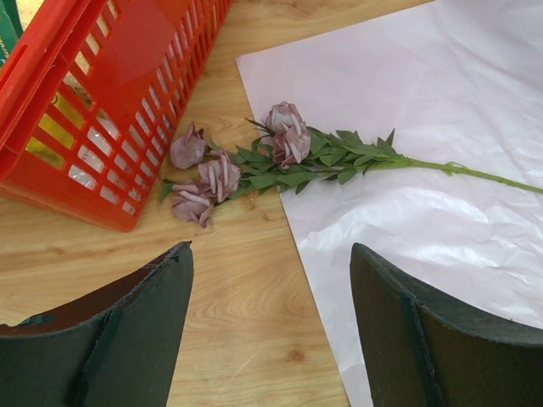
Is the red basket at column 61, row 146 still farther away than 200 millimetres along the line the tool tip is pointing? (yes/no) No.
